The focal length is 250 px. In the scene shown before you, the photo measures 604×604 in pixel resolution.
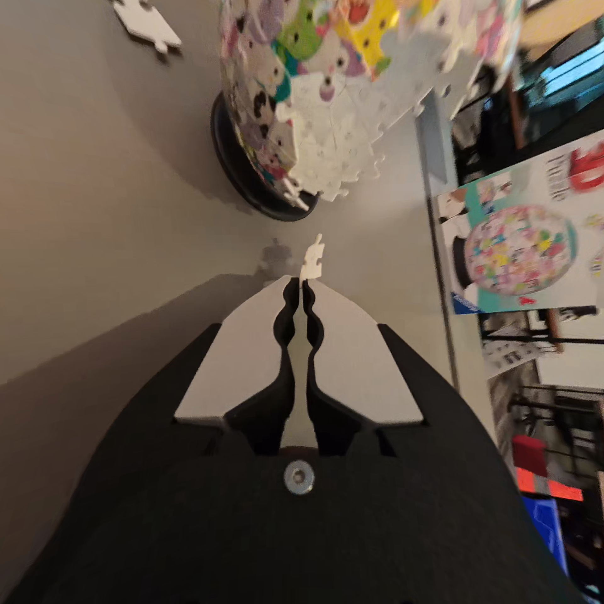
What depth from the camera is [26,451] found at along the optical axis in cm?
8.7

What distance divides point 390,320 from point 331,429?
214 mm

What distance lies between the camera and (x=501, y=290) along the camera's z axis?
35.8 centimetres

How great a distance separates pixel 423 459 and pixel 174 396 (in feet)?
0.206

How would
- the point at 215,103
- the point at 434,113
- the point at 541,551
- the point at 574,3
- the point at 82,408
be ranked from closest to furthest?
1. the point at 541,551
2. the point at 82,408
3. the point at 215,103
4. the point at 574,3
5. the point at 434,113

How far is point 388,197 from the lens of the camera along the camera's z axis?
294mm

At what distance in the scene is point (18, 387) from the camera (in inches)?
3.44

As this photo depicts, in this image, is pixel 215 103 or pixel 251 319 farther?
pixel 215 103

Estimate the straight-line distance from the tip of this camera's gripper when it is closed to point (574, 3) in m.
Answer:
0.400

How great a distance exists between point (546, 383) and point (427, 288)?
6.390m

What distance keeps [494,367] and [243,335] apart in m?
2.377

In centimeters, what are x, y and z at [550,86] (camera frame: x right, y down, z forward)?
(349.2, -303.6, 356.7)

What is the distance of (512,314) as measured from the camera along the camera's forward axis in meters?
4.164

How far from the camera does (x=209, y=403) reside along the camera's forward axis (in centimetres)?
6.6

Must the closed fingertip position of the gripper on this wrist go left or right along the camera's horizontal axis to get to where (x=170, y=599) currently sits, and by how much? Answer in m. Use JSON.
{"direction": "left", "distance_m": 0.018}

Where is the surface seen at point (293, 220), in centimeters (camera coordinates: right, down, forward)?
(-0.6, -5.9, 18.2)

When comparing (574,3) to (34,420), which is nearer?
(34,420)

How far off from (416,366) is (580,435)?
5.393 metres

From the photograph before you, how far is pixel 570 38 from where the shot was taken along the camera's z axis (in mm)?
1935

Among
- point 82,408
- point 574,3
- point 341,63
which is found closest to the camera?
point 341,63

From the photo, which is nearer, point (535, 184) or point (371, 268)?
point (371, 268)

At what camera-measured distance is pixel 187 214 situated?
0.441ft

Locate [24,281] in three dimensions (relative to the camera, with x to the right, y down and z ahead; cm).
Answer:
(-10.0, -0.8, 9.1)

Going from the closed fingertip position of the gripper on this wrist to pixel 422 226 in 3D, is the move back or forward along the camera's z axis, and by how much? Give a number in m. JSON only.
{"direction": "forward", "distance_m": 0.211}

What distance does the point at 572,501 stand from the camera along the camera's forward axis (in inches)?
100.52

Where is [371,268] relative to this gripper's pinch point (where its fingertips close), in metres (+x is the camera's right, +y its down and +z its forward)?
(0.070, -0.023, 0.109)

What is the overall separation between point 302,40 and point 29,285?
0.125 metres
